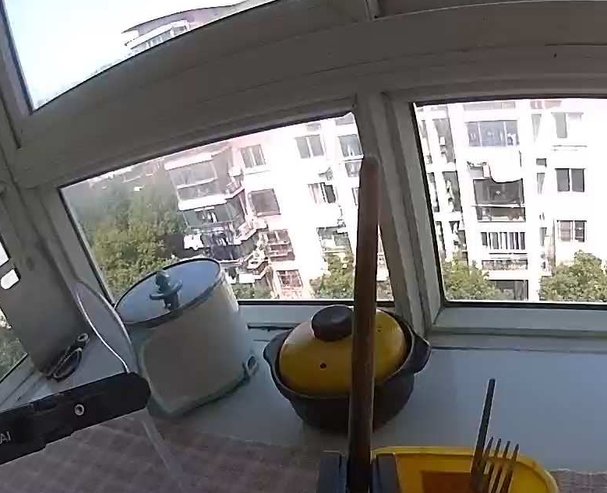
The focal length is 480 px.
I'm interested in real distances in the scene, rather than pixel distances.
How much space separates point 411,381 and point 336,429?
10.2 cm

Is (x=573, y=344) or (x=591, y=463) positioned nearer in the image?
(x=591, y=463)

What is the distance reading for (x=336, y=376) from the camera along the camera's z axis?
0.48 meters

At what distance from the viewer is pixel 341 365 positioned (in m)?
0.48

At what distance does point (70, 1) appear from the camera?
634 mm

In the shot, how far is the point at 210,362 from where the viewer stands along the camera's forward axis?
61.4cm

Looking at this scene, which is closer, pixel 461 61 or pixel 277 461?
pixel 461 61

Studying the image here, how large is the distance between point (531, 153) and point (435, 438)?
0.35 metres

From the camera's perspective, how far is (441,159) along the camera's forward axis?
56.5 centimetres

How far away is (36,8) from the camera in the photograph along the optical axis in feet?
2.19

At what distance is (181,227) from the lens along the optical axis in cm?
80.2

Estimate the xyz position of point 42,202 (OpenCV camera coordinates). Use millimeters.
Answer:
(-517, -108, 855)

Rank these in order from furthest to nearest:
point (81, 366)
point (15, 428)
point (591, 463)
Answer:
point (81, 366) > point (591, 463) > point (15, 428)

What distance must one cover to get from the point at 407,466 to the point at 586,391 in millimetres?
296

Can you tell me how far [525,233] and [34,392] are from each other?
892mm

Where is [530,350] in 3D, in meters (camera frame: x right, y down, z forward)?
(0.289, 0.125, 0.554)

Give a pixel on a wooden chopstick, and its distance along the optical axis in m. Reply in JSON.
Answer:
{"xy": [365, 344], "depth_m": 0.123}

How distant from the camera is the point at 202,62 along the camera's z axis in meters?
0.57
